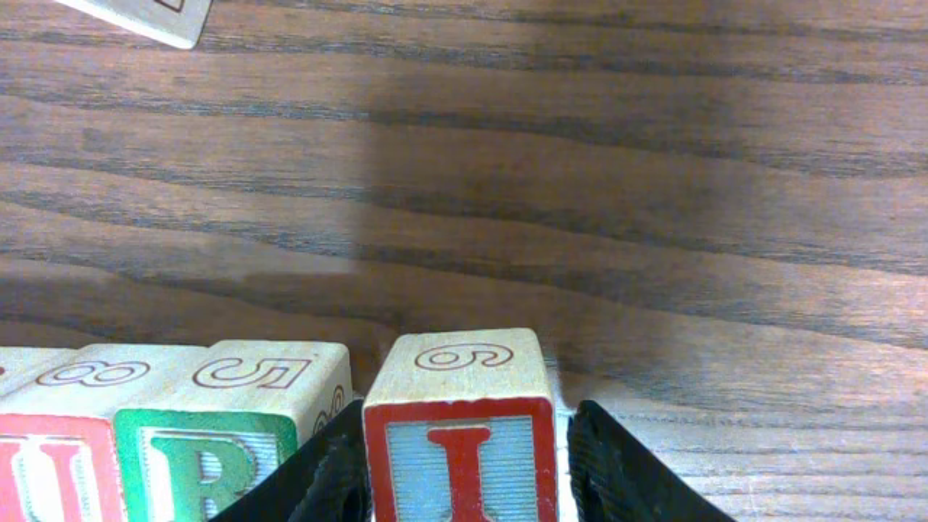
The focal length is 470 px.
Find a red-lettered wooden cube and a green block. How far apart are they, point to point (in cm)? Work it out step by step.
Red-lettered wooden cube: pixel (458, 408), depth ≈ 7.1 cm
Green block: pixel (200, 456), depth ≈ 7.4 cm
Difference in the image plane ≈ 4.2 cm
Depth difference = 7.4 − 7.1 = 0.3 cm
Total distance = √(difference in the image plane² + depth difference²) = √(4.2² + 0.3²) = 4.2 cm
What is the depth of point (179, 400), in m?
0.076
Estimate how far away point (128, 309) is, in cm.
10.3
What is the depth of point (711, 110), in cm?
9.0
